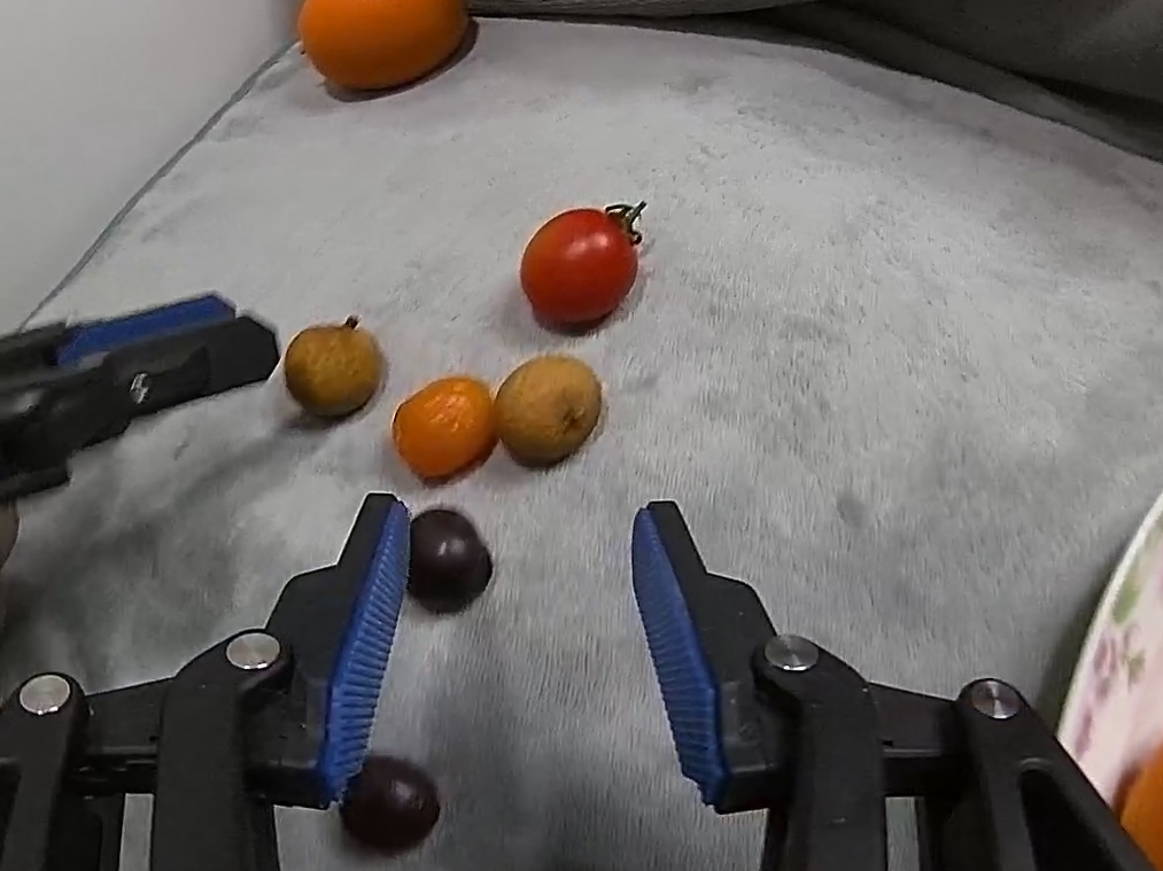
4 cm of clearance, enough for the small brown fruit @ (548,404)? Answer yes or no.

Yes.

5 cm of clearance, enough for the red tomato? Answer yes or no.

Yes.

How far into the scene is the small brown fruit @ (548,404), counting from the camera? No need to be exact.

17 cm.

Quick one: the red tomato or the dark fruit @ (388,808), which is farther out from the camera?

The red tomato.

